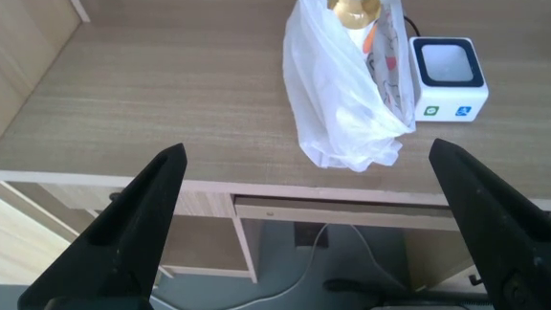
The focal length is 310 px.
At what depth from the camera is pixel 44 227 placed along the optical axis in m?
0.513

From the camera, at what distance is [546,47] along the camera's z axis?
553 millimetres

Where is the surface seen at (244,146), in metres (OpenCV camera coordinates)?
(-0.042, -0.010, 0.413)

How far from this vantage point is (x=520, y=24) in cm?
59.0

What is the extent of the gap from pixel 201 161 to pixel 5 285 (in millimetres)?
1017

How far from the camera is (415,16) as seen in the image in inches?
23.65

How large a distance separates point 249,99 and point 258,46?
0.412 feet

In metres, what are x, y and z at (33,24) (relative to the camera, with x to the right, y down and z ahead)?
(-0.355, -0.191, 0.468)

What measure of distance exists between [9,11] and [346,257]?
0.965m

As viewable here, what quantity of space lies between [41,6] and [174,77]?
0.222m

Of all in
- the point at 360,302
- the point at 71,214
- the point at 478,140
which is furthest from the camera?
the point at 360,302

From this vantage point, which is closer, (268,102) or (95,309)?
(95,309)

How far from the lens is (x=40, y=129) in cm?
42.6

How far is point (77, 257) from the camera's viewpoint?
0.074 metres

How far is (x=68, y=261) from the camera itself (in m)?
0.073

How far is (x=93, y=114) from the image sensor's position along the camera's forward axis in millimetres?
443

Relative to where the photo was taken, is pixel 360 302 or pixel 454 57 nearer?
pixel 454 57

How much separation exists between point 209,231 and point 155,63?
56.8 centimetres

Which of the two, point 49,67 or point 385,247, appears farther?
point 385,247

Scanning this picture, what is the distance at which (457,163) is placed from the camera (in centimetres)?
10.9

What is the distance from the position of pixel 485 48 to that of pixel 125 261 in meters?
0.648

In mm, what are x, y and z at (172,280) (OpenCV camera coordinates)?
(-317, 384, 950)

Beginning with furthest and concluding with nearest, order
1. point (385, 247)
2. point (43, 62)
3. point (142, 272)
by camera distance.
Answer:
point (385, 247) → point (43, 62) → point (142, 272)
